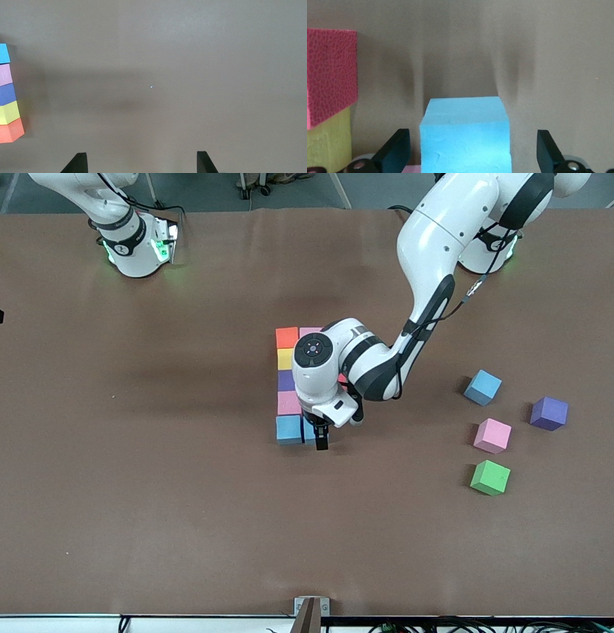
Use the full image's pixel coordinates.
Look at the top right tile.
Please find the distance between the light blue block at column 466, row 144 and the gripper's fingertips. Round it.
4 cm
